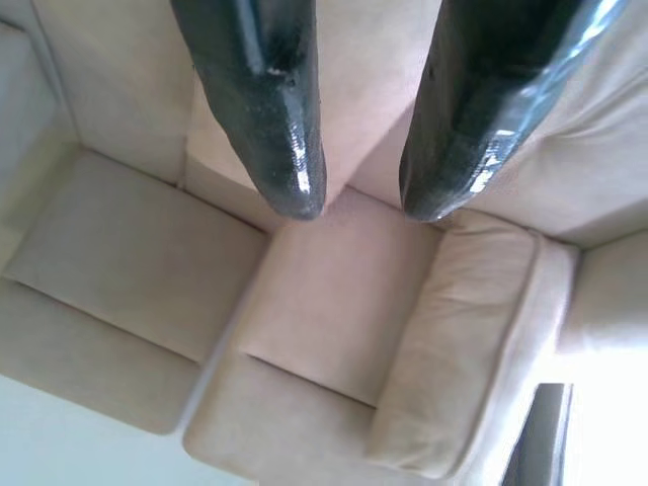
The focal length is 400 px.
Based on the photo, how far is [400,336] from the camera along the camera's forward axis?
85.3cm

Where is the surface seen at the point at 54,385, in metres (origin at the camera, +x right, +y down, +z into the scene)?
(-0.678, 0.336, 1.009)

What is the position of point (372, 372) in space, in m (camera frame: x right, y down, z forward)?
(0.096, 0.253, 0.846)

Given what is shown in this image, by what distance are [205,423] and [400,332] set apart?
1.407ft

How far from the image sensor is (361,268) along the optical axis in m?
0.85

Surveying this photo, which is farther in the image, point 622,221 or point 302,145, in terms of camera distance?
point 622,221

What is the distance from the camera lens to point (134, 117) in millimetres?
910

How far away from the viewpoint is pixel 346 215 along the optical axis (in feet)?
2.79

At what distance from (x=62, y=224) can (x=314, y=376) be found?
77.7 centimetres

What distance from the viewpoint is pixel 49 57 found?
828 mm

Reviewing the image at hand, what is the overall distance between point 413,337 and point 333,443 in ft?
0.88

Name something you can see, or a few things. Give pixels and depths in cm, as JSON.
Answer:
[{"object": "upright pillow", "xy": [466, 344], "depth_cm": 77.6}]

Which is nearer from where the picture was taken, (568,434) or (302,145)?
(302,145)

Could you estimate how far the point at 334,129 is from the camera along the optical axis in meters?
0.49

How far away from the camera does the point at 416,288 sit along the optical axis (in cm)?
86.6

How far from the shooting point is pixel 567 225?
0.78 metres

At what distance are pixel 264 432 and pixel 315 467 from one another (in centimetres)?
12.4

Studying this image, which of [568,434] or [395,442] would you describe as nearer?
[395,442]
